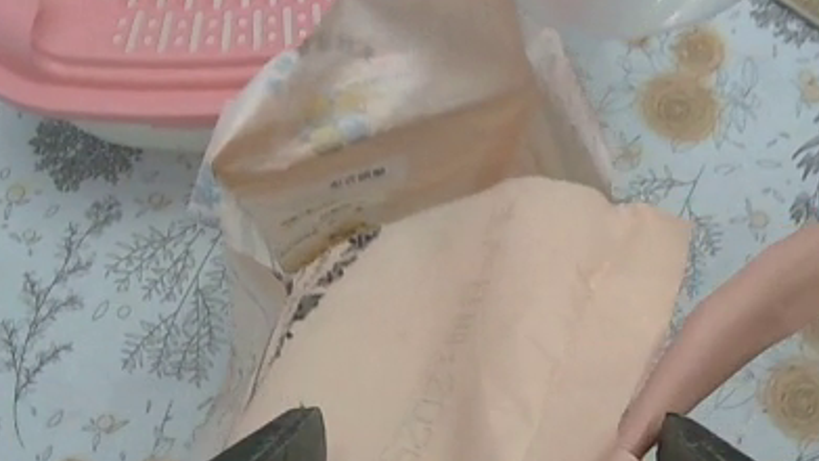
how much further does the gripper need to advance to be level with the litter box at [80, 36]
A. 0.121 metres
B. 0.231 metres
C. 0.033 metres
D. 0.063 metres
B.
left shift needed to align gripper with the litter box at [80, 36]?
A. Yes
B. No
A.
